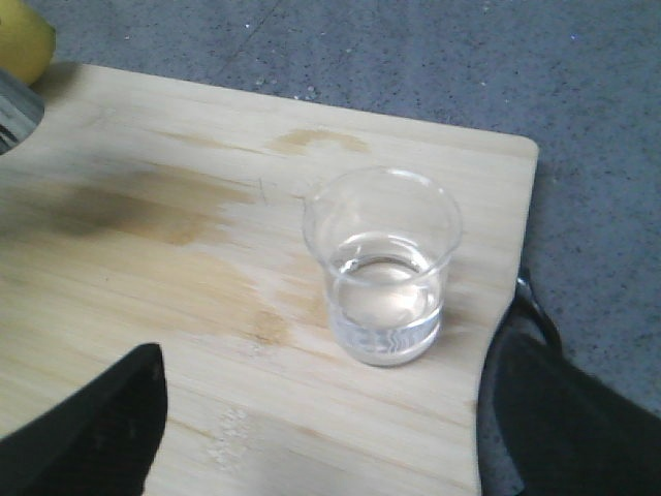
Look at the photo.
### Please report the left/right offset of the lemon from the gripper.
Left by 7.0 inches.

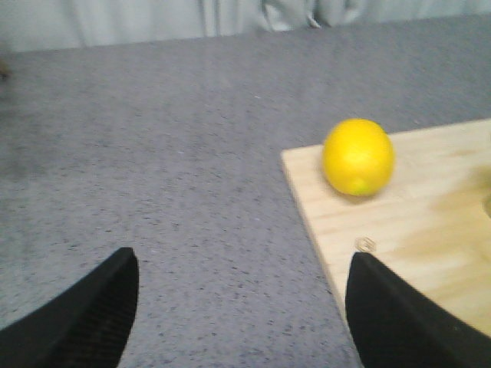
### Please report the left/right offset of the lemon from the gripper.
Right by 4.1 inches.

